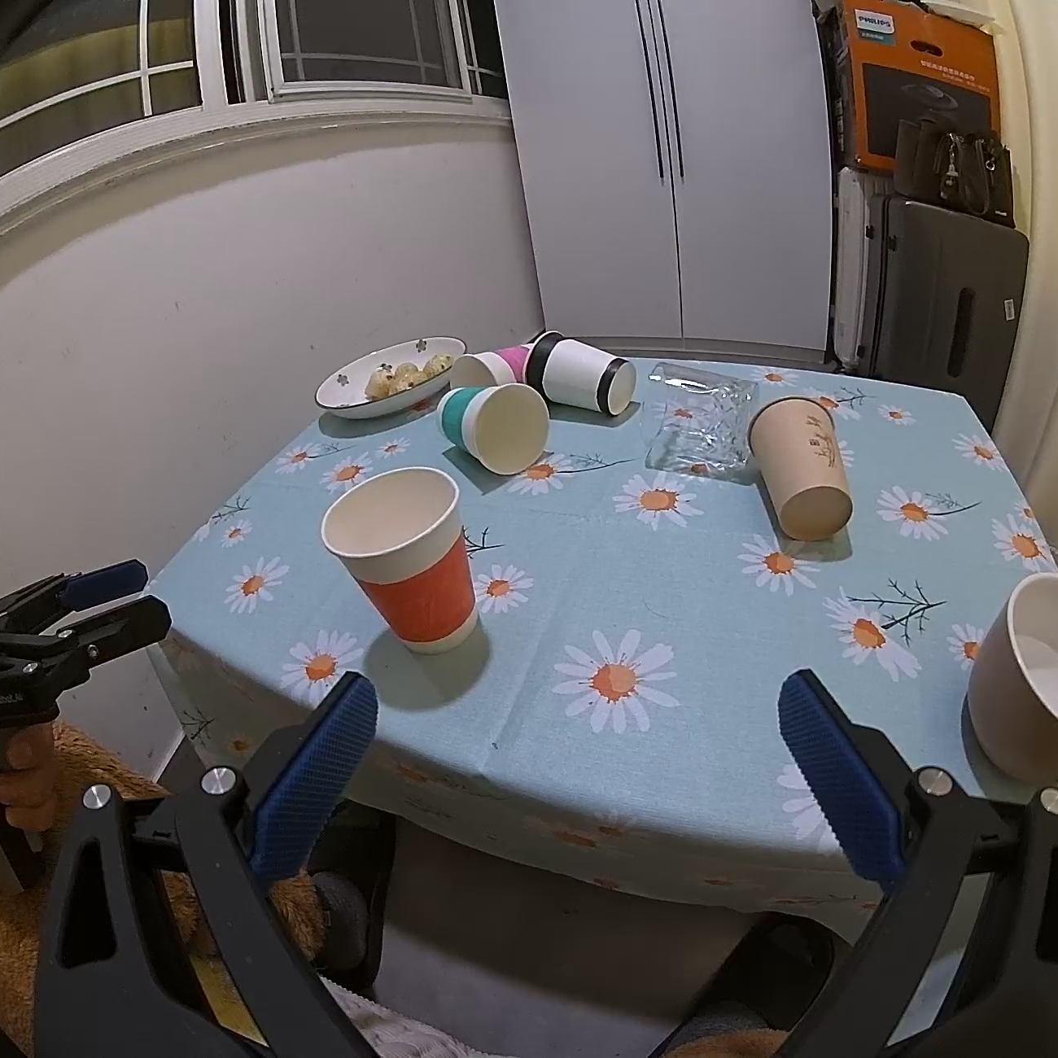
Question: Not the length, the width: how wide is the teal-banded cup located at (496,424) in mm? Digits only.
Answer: 89

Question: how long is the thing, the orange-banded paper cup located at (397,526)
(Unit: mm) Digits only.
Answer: 105

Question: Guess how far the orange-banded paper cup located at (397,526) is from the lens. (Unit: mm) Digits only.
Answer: 273

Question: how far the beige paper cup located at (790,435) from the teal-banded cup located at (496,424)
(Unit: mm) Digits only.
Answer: 222

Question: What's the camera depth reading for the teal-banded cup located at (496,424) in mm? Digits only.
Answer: 386

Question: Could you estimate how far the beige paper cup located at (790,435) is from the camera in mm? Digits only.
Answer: 309

